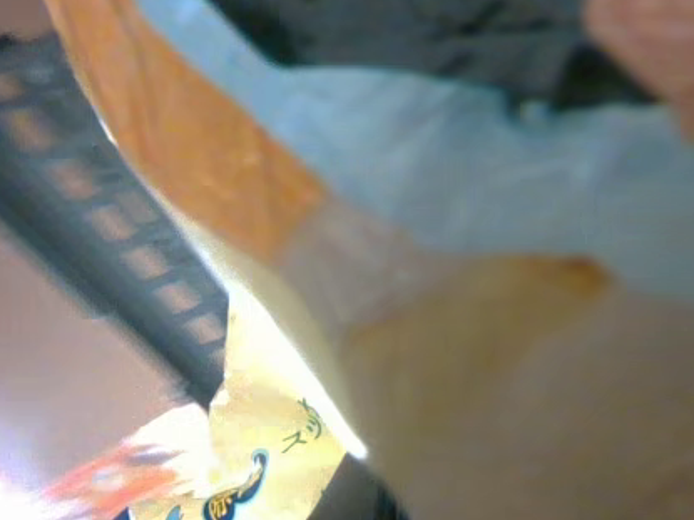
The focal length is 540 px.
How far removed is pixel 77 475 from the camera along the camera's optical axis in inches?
40.16

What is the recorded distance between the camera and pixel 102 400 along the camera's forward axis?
0.98 m

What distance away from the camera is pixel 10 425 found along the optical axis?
948mm

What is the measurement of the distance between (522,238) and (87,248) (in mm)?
377

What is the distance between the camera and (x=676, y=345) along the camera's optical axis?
0.197 ft

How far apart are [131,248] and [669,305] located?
386 millimetres

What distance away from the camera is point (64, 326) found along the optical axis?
0.91 m

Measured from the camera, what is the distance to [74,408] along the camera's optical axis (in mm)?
971

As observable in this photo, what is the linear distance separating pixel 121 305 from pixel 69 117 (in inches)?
5.15

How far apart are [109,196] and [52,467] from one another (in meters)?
0.81

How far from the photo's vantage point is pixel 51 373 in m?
0.93

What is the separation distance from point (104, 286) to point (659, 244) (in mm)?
394

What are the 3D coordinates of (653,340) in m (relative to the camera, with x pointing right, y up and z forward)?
(0.036, -0.010, 0.061)

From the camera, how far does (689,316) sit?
0.06 m

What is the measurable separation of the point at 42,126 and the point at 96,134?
3.0cm

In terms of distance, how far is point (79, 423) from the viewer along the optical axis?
0.99 meters

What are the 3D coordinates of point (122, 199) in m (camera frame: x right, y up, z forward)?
(-0.151, 0.041, 0.387)

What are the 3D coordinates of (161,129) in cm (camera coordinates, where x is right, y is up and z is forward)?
(-3.2, 2.3, 9.9)
